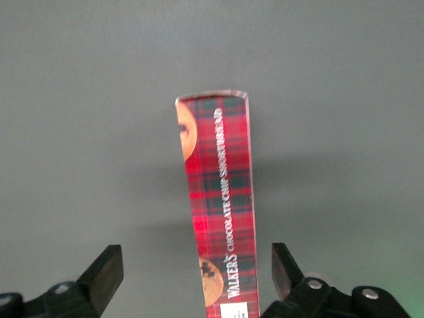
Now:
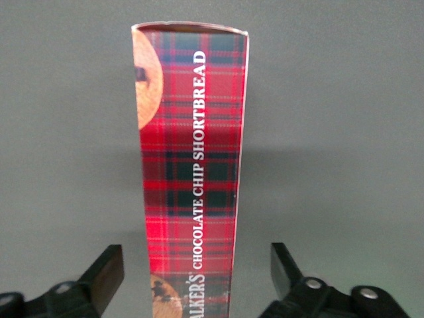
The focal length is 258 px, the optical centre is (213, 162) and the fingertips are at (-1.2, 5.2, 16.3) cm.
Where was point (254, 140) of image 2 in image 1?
[264, 153]
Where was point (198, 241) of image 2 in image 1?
[229, 231]
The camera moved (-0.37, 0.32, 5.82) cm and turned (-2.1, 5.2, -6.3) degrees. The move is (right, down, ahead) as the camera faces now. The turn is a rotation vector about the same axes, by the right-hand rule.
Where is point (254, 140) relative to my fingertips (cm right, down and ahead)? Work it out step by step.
Match in image 1: (264, 153)
Lens distortion: small
Without the rotation = (264, 153) rotated by (2.1, -5.2, 6.3) degrees = (241, 148)
Disparity in x = 241 - 254 = -13 px
Pixels from centre = 241 - 213 = 28 px
Depth = (focal length * move right - pixels from centre * move ahead) / disparity = (258 * (-0.37) - 28 * 5.82) / (-13) = (-95.46 - 162.96) / (-13) = -258.42 / (-13) = 19.9 cm
Right of the camera = (x - centre x) * depth / focal length = (254 - 213) * 19.9 / 258 = 3.2 cm
Down from the camera = (y - centre y) * depth / focal length = (140 - 162) * 19.9 / 258 = -1.7 cm
From the fingertips = (right, down, depth) - fingertips = (3.2, -1.7, 19.9) - (-1.2, 5.2, 16.3) = (4.4, -6.9, 3.6) cm
Between the fingers? no
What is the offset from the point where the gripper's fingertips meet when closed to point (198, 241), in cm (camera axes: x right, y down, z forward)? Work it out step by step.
Match in image 1: (229, 231)
Lens distortion: small
Without the rotation = (229, 231) rotated by (2.1, -5.2, 6.3) degrees = (198, 221)
Disparity in y = 221 - 241 = -20 px
Pixels from centre = 221 - 162 = 59 px
Depth = (focal length * move down - pixels from centre * move ahead) / disparity = (258 * 0.32 - 59 * 5.82) / (-20) = (82.56 - 343.38) / (-20) = -260.82 / (-20) = 13.0 cm
Right of the camera = (x - centre x) * depth / focal length = (198 - 213) * 13.0 / 258 = -0.8 cm
Down from the camera = (y - centre y) * depth / focal length = (241 - 162) * 13.0 / 258 = 4.0 cm
From the fingertips = (right, down, depth) - fingertips = (-0.8, 4.0, 13.0) - (-1.2, 5.2, 16.3) = (0.4, -1.2, -3.3) cm
Between the fingers? maybe
